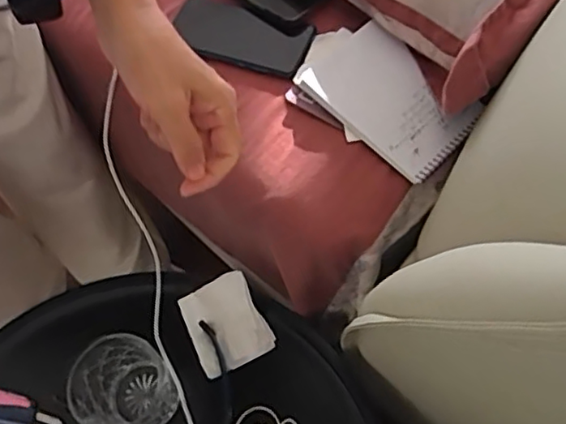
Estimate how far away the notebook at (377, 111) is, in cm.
57.0
